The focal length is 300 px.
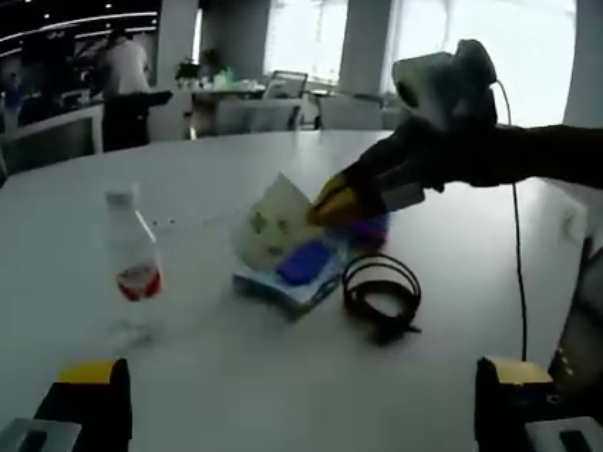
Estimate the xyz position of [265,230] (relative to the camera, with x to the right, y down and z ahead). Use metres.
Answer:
(-0.033, 0.005, 0.277)

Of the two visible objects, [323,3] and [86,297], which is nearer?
[86,297]

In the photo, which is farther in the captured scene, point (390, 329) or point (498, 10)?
point (498, 10)

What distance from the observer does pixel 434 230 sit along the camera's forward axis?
583 millimetres

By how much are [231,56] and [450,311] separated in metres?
5.908

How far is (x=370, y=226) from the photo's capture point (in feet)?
1.741

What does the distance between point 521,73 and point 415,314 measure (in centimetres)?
231.9

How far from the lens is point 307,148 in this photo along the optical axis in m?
0.991

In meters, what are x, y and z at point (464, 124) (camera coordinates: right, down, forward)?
(0.118, -0.074, 0.188)

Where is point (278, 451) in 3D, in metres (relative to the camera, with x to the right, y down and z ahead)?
(-0.024, 0.207, 0.221)

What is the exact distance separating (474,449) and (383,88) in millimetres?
3137

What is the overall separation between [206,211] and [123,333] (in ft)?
1.042

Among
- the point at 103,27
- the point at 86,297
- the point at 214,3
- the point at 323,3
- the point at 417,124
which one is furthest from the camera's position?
the point at 214,3

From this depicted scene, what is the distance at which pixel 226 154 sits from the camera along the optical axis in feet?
2.935

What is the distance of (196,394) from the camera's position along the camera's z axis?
0.264 meters

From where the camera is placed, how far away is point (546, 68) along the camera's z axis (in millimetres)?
1407

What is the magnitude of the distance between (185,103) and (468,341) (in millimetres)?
3426

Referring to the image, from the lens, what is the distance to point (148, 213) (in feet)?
1.837

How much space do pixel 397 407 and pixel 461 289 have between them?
0.244 metres

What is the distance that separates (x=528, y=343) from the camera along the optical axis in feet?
1.066

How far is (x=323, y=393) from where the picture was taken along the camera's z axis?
0.281m

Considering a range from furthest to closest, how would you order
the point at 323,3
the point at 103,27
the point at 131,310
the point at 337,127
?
the point at 103,27
the point at 323,3
the point at 337,127
the point at 131,310

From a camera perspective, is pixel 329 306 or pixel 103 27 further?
pixel 103 27
